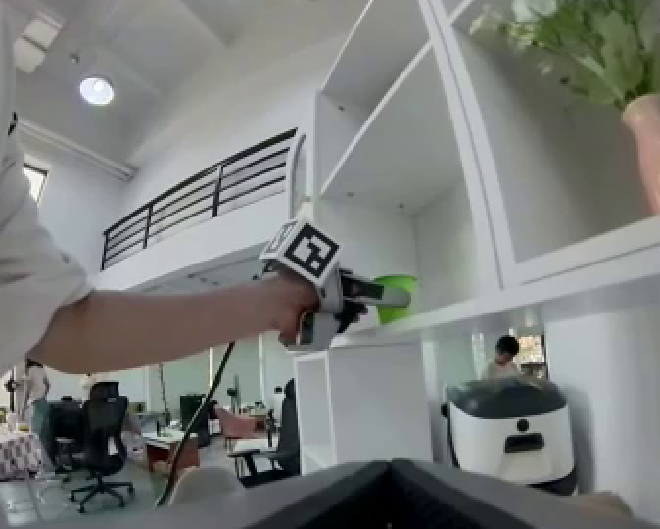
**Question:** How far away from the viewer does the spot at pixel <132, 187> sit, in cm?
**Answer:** 470.9 centimetres

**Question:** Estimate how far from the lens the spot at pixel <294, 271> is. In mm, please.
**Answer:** 356 millimetres

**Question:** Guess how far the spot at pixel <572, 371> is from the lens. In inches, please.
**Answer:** 39.6 inches

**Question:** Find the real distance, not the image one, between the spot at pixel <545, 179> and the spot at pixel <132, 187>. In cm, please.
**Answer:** 583.3 centimetres

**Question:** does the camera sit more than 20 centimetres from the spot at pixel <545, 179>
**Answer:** yes

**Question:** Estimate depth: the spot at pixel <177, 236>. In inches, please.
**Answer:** 139.4 inches

